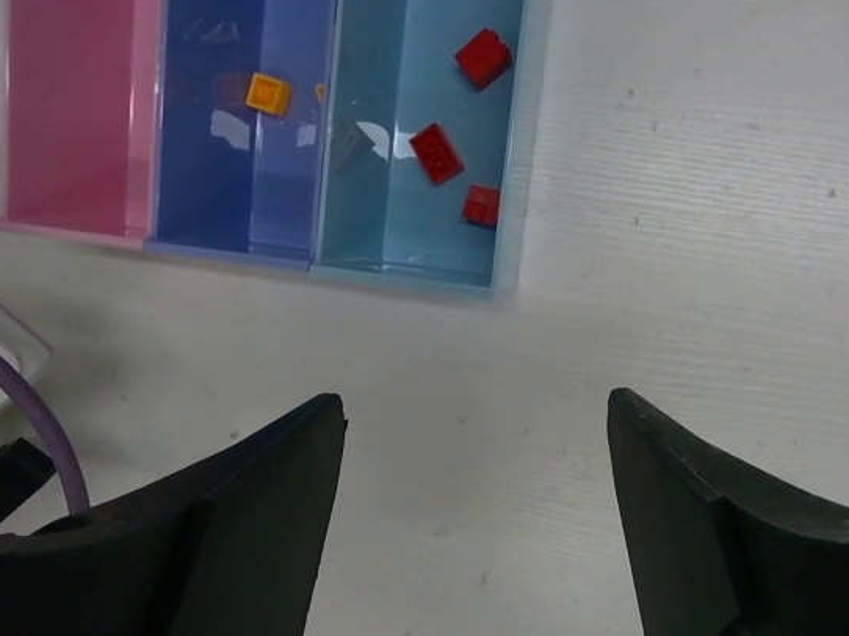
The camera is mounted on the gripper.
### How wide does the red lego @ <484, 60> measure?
About 0.8 in, judging by the image.

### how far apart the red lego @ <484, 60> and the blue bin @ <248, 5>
About 4.8 in apart.

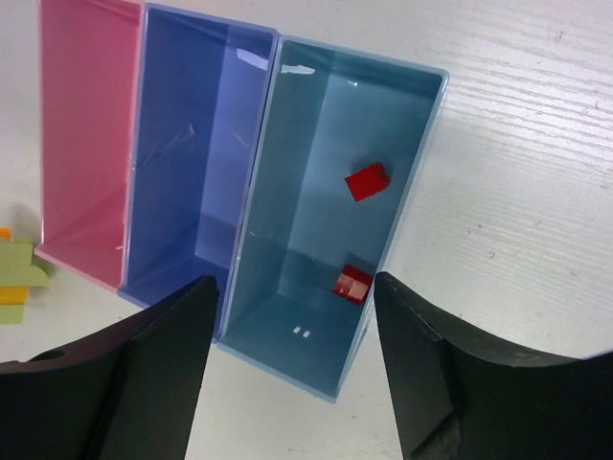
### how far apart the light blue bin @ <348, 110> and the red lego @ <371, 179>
About 1.8 in apart.

